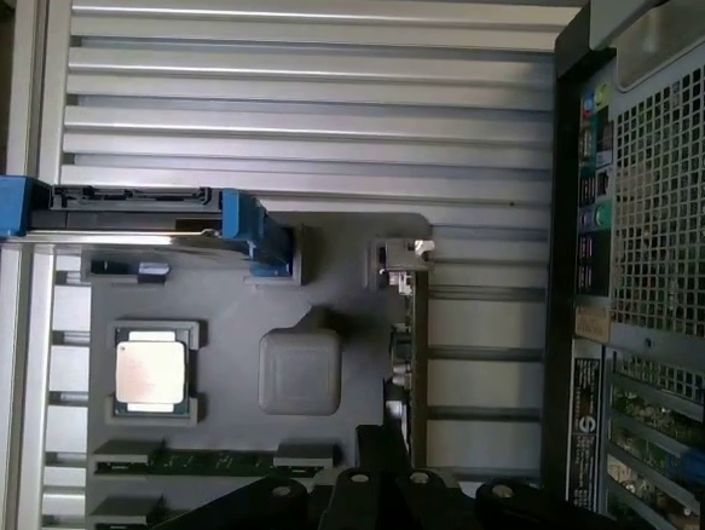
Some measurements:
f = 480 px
> With point [334, 403] as zero, what's the depth of point [246, 327] in cm? Just the number.
14.0
> In this picture, how far from the camera is point [483, 455] in cm? Just the number.
31.2
> How far is point [236, 476] from me, looking through this camera in cm? Just the number.
27.7
